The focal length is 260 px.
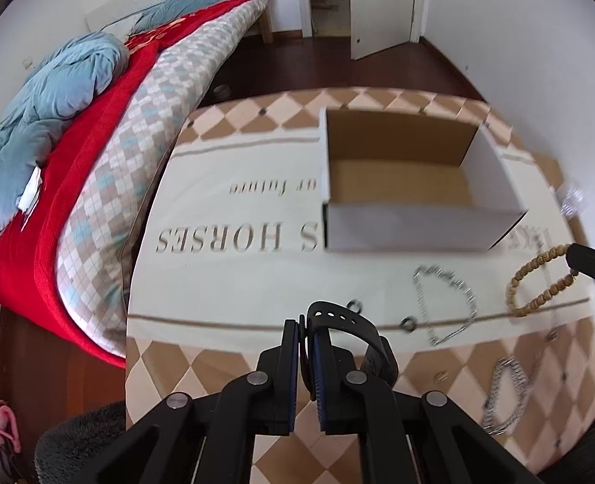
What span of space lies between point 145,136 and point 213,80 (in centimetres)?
129.7

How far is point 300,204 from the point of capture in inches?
10.39

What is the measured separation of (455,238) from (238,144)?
27.9 centimetres

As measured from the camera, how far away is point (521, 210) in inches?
6.23

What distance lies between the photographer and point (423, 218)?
0.18 m

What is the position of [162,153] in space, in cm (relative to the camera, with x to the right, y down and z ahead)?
(-23.9, -16.0, 39.7)

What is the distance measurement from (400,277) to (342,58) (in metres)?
1.64

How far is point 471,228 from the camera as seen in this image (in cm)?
18.6

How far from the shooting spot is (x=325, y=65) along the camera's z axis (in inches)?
50.37

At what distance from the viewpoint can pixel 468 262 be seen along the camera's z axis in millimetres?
215

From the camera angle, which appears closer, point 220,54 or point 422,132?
point 422,132

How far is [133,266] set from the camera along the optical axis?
0.34m

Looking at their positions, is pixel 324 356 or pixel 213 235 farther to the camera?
pixel 213 235

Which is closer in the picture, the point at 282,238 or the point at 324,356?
the point at 324,356

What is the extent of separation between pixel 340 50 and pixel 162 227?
177.6cm

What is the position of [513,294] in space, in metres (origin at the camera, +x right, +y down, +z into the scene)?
(0.219, 0.049, 0.193)

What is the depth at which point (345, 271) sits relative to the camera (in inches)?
8.88

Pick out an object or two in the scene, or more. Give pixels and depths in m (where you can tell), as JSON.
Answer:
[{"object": "silver chain necklace", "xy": [445, 304]}, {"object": "table", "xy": [226, 276], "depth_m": 0.235}, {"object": "black watch strap", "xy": [346, 321], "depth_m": 0.123}, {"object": "bracelet", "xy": [541, 280]}]
